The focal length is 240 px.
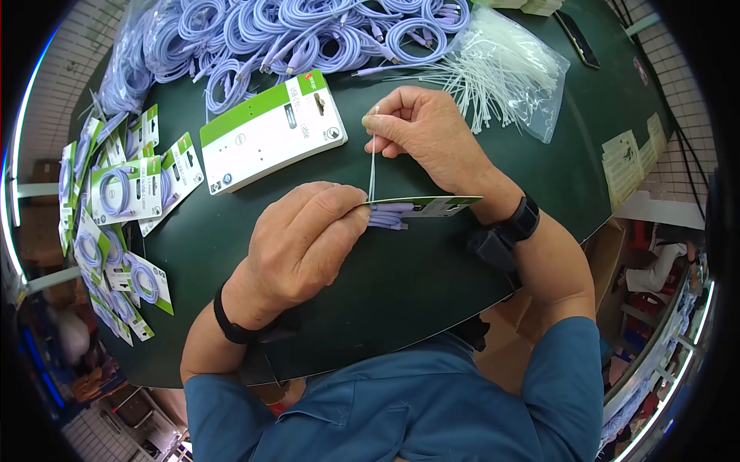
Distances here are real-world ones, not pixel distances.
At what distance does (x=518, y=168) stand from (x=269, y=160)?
12.72 inches

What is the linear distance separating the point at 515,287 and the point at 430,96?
26.8 cm

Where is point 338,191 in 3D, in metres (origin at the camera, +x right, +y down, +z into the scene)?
(-0.016, -0.024, 0.157)

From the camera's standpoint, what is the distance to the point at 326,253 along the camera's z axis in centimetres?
14.7

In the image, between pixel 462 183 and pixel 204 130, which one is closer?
pixel 462 183

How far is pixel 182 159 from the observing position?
28.6cm

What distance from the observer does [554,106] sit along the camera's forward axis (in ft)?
0.779

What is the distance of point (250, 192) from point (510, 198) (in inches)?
12.22

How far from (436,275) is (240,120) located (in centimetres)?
31.6

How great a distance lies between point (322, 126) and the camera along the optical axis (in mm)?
239

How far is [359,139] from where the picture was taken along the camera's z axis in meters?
0.277

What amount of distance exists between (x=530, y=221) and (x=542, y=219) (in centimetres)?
3.4

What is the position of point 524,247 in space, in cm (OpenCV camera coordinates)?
(17.9, 2.1, 21.7)

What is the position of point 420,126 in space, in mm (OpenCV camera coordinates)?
(54, -93, 200)

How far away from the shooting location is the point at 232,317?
198mm

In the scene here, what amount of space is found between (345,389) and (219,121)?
1.224ft

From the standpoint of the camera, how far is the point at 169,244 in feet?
0.994

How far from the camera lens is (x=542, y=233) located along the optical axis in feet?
0.676

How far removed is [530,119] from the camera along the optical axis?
0.833 ft

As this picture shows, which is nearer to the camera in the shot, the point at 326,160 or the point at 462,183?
the point at 462,183
